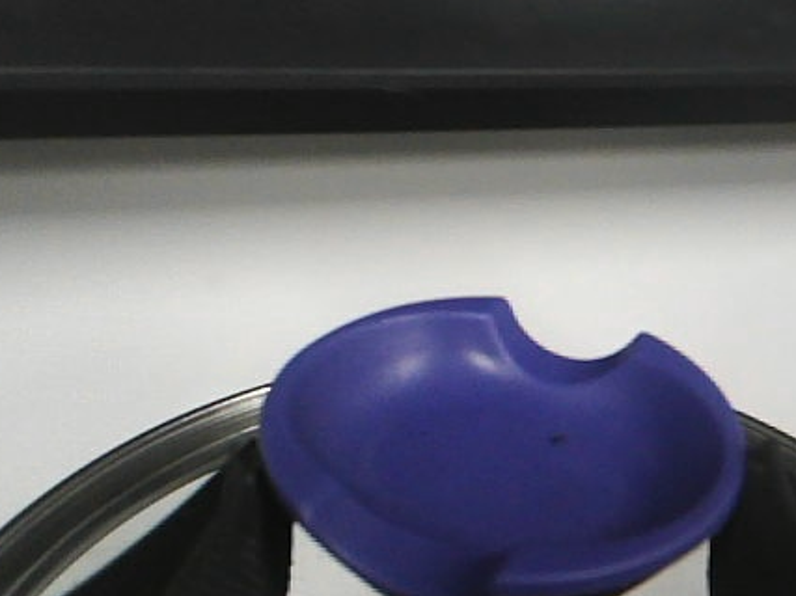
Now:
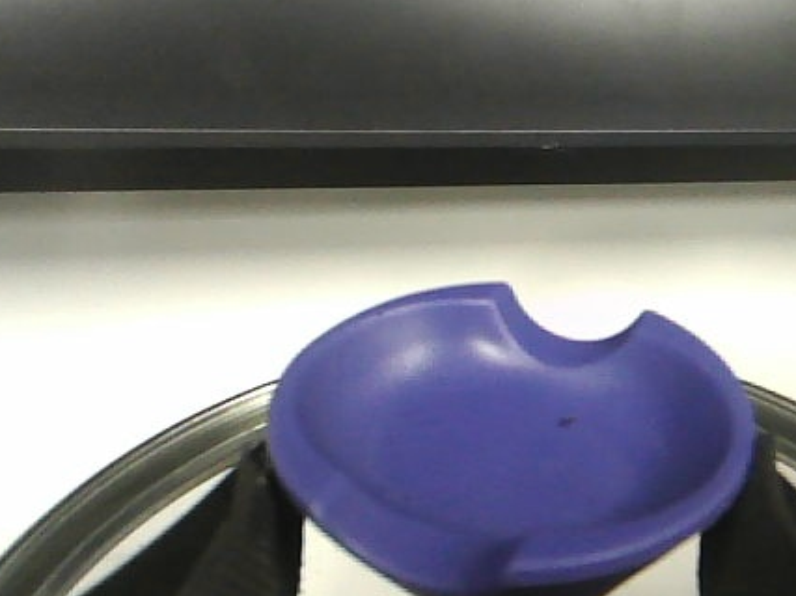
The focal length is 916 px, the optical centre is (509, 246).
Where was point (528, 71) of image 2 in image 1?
[365, 6]
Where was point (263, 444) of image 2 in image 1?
on the gripper
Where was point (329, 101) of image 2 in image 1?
[131, 38]
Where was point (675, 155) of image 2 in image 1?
[530, 98]
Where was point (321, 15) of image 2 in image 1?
out of view
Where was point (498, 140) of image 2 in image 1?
[331, 82]
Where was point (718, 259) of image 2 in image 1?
[592, 213]
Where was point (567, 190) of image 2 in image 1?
[427, 142]
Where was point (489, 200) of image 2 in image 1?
[341, 153]
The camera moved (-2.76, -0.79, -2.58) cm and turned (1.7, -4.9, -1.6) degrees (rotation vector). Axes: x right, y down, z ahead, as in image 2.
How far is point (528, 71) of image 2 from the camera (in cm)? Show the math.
Same point in image 1: (365, 6)
Lens distortion: small
With the camera's turn undone = (365, 6) rotated by (-1.7, 4.9, 1.6) degrees = (451, 34)
Shift in x = 451 - 528 = -77 px
Pixels from centre = 451 - 509 = -58 px
Depth = (focal length * move right - pixels from centre * move ahead) / shift = (916 * (-2.76) - (-58) * (-2.58)) / (-77) = (-2528.16 - 149.64) / (-77) = -2677.8 / (-77) = 34.8 cm
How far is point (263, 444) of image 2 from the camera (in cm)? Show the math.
Same point in image 1: it moves with the camera, so can't triangulate
Depth by eye ≈ 10.9 cm
